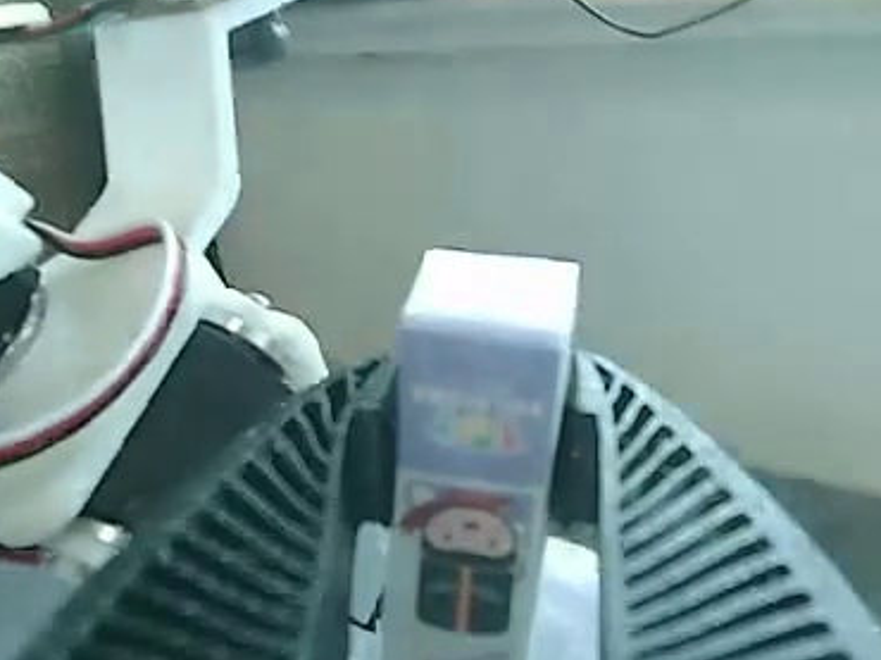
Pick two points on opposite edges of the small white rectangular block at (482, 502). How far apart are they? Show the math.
Real size ~ 1.7 cm
Edge pixels: (392, 495), (549, 508)
Size in pixels = sqrt((549 - 392)**2 + (508 - 495)**2) = 158 px
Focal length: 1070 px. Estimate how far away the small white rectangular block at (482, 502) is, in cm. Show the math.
Depth = focal length * real size / size in pixels = 1070 * 1.7 / 158 = 11.5 cm
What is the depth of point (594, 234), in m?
0.590
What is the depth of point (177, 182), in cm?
18.0
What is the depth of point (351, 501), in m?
0.107
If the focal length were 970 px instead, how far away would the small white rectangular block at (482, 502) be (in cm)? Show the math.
Depth = focal length * real size / size in pixels = 970 * 1.7 / 158 = 10.4 cm
